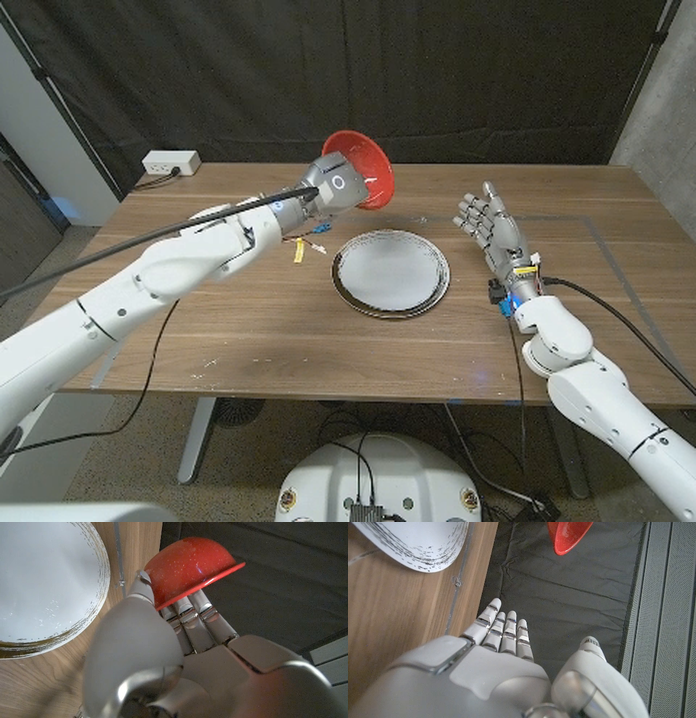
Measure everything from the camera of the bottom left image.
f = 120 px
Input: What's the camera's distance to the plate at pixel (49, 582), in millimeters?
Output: 217 millimeters.
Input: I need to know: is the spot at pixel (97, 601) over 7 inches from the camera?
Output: Yes.
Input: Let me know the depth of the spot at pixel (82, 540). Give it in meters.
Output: 0.235 meters.
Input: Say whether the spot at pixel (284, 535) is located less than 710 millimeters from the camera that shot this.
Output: Yes.
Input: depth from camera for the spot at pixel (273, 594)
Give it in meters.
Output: 0.502 meters.
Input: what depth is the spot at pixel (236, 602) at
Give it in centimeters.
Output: 58.8 centimeters.
